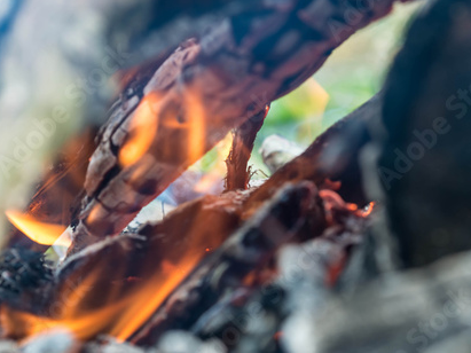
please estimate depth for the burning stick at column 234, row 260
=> Approximately 34.0 cm
